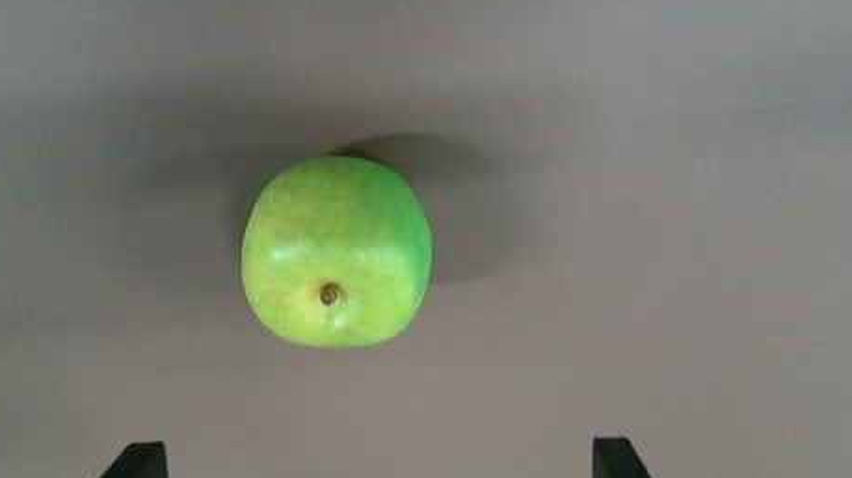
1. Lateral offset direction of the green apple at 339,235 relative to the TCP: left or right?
Confirmed: left.
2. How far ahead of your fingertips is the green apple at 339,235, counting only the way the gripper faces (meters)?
About 0.123 m, forward only.
